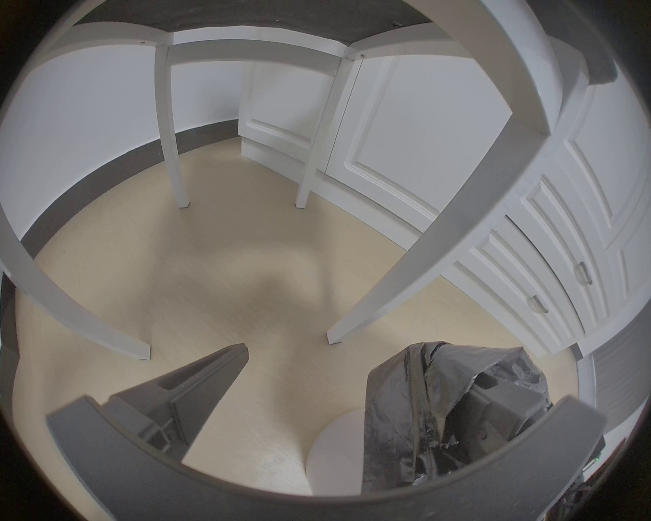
| the surface at column 381, row 292 distance to camera (mm) | 158 |
| the surface at column 454, row 253 distance to camera (mm) | 98 |
| the surface at column 412, row 224 distance to camera (mm) | 446 |
| the surface at column 257, row 243 distance to camera (mm) | 382 |
| the surface at column 346, row 287 distance to camera (mm) | 377 |
| the surface at column 252, row 233 distance to camera (mm) | 394 |
| the surface at column 410, row 219 distance from viewpoint (mm) | 441 |
| est. distance the surface at column 346, row 287 to the surface at column 257, row 243 (mm) | 221 |
